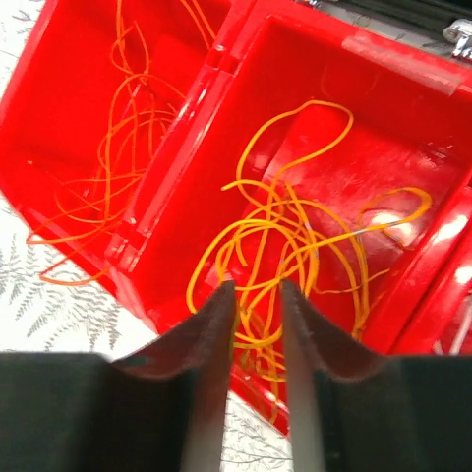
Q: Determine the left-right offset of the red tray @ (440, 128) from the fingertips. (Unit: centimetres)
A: right: 7.8 cm
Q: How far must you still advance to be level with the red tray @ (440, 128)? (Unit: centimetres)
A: about 6.2 cm
